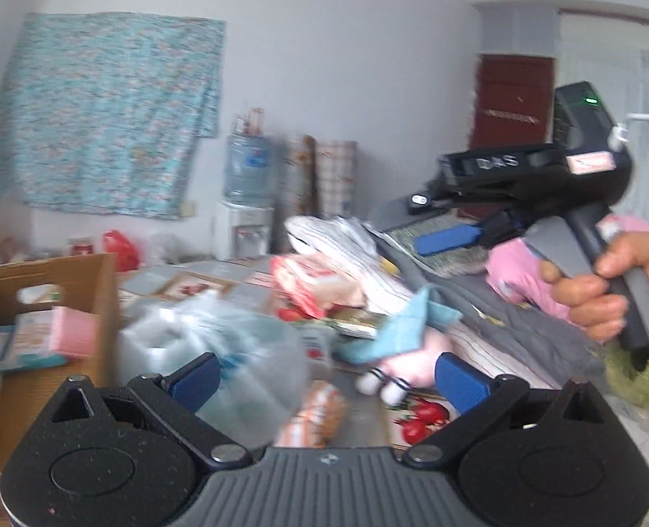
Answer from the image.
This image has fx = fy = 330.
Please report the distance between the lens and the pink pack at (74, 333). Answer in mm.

320 mm

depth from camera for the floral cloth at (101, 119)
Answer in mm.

1259 mm

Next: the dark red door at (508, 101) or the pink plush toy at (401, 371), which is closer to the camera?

The pink plush toy

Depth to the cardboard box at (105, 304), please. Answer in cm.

28.1 cm

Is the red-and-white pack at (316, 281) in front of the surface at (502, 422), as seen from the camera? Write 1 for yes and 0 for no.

0

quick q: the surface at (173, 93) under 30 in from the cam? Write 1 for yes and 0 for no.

0

